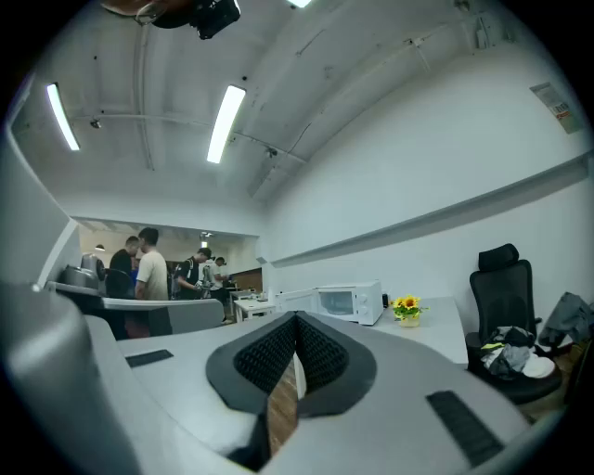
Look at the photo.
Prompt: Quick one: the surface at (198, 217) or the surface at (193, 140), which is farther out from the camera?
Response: surface at (198, 217)

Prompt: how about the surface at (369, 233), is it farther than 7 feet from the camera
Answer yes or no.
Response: no

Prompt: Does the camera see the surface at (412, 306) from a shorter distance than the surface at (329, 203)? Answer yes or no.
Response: yes

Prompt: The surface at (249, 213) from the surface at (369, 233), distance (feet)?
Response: 9.0

